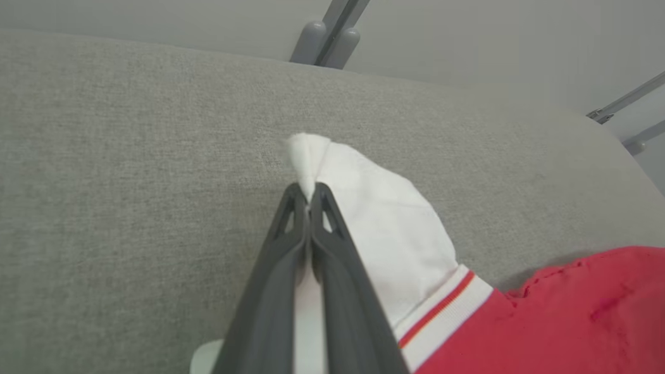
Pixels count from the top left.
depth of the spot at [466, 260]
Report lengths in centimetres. 18.7 cm, roughly.
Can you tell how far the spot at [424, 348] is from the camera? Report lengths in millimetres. Roughly 149 mm from the viewpoint.
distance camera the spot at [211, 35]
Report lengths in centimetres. Around 45.7 cm.
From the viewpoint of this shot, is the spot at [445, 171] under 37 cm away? Yes
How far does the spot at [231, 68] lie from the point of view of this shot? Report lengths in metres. Estimated at 0.206 m.
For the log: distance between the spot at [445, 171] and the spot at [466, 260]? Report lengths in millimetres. My estimate is 65 mm.
